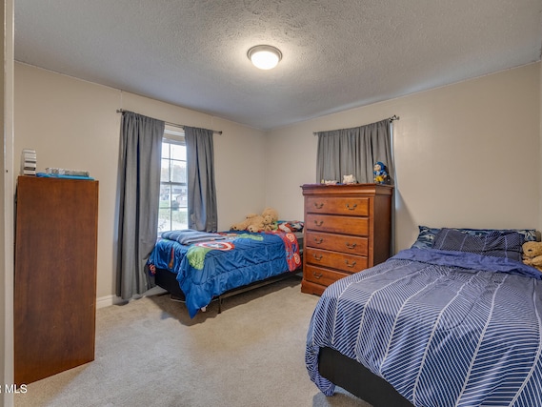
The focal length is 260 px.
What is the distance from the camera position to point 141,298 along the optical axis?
3.20 metres

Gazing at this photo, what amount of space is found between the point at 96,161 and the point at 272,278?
2472 millimetres

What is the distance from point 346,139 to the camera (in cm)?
357

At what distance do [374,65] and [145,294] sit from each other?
11.7 ft

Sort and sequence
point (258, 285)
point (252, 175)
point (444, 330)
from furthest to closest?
point (252, 175), point (258, 285), point (444, 330)

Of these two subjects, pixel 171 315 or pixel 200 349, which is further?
pixel 171 315

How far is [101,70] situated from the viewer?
8.58 ft

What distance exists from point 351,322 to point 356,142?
2.65 meters

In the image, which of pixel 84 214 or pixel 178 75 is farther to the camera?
pixel 178 75

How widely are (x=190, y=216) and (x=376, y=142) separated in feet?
8.77

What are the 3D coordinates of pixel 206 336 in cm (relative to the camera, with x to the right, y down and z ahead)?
(-55, 115, 228)

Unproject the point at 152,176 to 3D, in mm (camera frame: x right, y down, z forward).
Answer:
(-1450, -330, 3293)

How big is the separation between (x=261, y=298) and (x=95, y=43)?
292 cm

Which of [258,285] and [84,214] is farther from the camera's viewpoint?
[258,285]

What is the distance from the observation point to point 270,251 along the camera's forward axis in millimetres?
3193

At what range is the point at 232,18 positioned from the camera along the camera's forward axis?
1813 millimetres

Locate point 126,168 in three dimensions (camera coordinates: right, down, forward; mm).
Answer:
(-1661, -407, 3089)

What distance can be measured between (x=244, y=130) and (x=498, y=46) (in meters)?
3.32

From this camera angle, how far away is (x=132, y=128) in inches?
124

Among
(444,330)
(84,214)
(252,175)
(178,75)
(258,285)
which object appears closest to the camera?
(444,330)

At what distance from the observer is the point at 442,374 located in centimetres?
105

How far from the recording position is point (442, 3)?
162 centimetres

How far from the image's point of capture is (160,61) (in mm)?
2413
